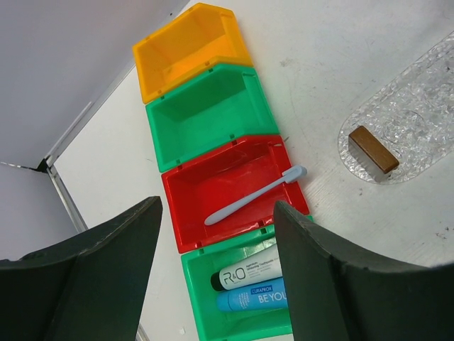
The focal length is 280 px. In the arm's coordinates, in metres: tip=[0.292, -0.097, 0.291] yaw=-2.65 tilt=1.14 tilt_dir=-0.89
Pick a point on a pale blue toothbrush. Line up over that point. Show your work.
Pale blue toothbrush: at (255, 195)
Spot straight below the gripper: (299, 224)
Offset right in the image ≈ -0.052 m
Offset up in the image ≈ 0.040 m
Image right, in the arm's axes = (cos(yaw), sin(yaw)) = (cos(-2.65), sin(-2.65)) = (-0.882, -0.472)
Image up, in the arm's axes = (-sin(yaw), cos(yaw)) = (0.472, -0.882)
Move = offset right × image right + offset up × image up = -0.052 × (-0.882, -0.472) + 0.040 × (0.472, -0.882) = (0.065, -0.011) m
Target = tip + move = (0.292, -0.097) + (0.065, -0.011) = (0.357, -0.108) m
Length of the move = √(0.065² + (-0.011)²) = 0.066 m
Lined up to begin with (within 0.02 m)? 0.066 ≥ 0.02, so no
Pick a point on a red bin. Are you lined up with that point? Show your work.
Red bin: at (213, 180)
Spot straight below the gripper: (299, 224)
Offset right in the image ≈ -0.135 m
Offset up in the image ≈ 0.072 m
Image right, in the arm's axes = (cos(yaw), sin(yaw)) = (cos(-2.65), sin(-2.65)) = (-0.882, -0.472)
Image up, in the arm's axes = (-sin(yaw), cos(yaw)) = (0.472, -0.882)
Move = offset right × image right + offset up × image up = -0.135 × (-0.882, -0.472) + 0.072 × (0.472, -0.882) = (0.153, 0.000) m
Target = tip + move = (0.292, -0.097) + (0.153, 0.000) = (0.445, -0.097) m
Length of the move = √(0.153² + 0.000²) = 0.153 m
Lined up (within 0.02 m)? 0.153 ≥ 0.02, so no
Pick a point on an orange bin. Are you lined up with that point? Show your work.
Orange bin: at (188, 50)
Spot straight below the gripper: (299, 224)
Offset right in the image ≈ -0.182 m
Offset up in the image ≈ 0.317 m
Image right, in the arm's axes = (cos(yaw), sin(yaw)) = (cos(-2.65), sin(-2.65)) = (-0.882, -0.472)
Image up, in the arm's axes = (-sin(yaw), cos(yaw)) = (0.472, -0.882)
Move = offset right × image right + offset up × image up = -0.182 × (-0.882, -0.472) + 0.317 × (0.472, -0.882) = (0.310, -0.194) m
Target = tip + move = (0.292, -0.097) + (0.310, -0.194) = (0.602, -0.291) m
Length of the move = √(0.310² + (-0.194)²) = 0.366 m
Lined up (within 0.02 m)? 0.366 ≥ 0.02, so no
